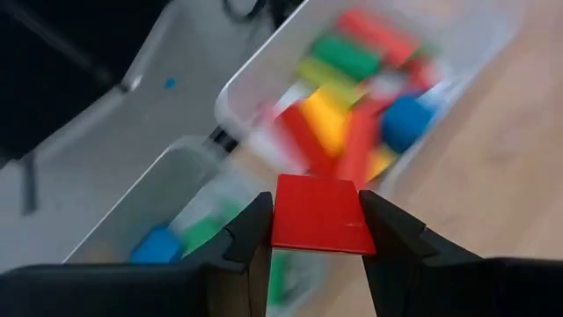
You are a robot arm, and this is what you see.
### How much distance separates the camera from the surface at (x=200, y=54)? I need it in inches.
49.9 inches

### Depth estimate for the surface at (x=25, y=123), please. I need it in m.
1.049 meters

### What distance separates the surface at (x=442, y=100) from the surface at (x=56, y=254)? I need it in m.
1.376 meters

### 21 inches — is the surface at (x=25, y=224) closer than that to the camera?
no

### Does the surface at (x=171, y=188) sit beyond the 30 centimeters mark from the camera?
no

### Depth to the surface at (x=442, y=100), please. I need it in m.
0.224 meters

